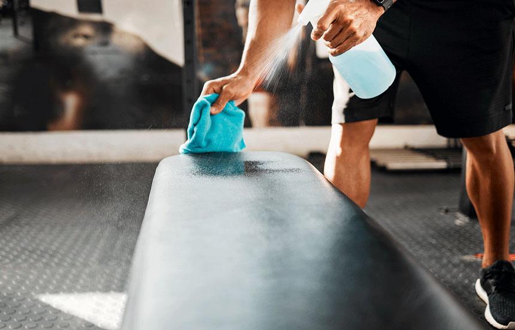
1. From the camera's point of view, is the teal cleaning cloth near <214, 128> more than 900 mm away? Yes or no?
Yes.
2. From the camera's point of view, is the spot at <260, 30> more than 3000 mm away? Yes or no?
No.
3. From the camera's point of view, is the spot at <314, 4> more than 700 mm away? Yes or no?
Yes.
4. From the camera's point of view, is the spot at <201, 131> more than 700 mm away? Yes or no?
Yes.
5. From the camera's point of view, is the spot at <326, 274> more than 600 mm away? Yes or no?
Yes.
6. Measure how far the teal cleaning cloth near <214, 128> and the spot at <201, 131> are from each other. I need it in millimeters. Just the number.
38
